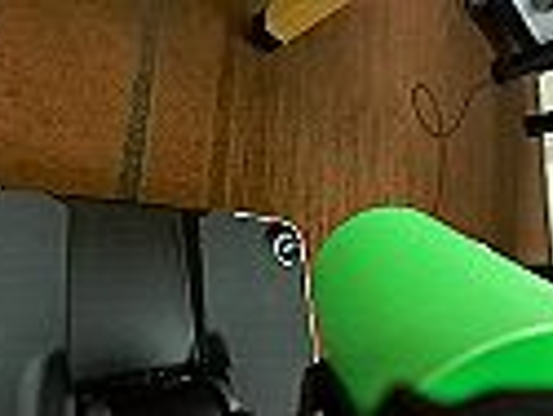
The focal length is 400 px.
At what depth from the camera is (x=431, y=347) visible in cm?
14.4

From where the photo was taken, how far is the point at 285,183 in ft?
3.777

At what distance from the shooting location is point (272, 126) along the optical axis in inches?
45.04

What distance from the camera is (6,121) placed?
71.0 cm

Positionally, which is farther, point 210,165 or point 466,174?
point 466,174

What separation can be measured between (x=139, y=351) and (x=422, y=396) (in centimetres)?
51.8

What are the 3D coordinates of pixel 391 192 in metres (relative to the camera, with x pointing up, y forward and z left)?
(0.059, 1.537, -0.437)

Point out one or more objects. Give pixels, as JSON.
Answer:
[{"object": "cable", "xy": [440, 112]}]

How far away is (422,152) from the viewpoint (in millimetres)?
1737

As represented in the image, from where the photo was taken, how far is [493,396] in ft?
0.385

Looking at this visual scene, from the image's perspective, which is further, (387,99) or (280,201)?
(387,99)

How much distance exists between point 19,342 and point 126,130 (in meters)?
0.521

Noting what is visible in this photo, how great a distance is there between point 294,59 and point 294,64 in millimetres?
15

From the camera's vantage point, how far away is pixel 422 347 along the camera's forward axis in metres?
0.147

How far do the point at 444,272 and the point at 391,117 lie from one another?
5.054 feet

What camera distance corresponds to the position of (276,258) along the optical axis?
71.9cm

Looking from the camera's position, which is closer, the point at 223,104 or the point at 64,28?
the point at 64,28

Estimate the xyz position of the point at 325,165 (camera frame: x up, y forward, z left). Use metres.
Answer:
(0.134, 1.284, -0.155)
